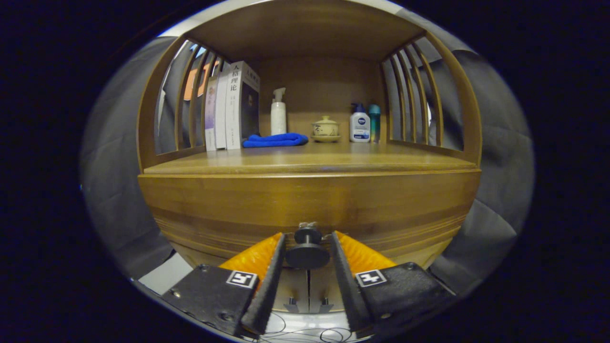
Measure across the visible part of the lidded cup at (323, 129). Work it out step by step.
Actual size ≈ 6.9 cm
Edges: (312, 129), (338, 129)
Size in the image = 338 − 312 = 26 px
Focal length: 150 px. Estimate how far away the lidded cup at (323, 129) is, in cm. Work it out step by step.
Distance = focal length × actual size / size in the image = 150 × 6.9 / 26 = 39.8 cm
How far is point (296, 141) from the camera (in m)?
0.32
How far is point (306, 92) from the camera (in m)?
0.42
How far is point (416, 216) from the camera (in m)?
0.14
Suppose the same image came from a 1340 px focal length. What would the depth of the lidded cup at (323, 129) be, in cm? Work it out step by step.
Distance = focal length × actual size / size in the image = 1340 × 6.9 / 26 = 355.6 cm
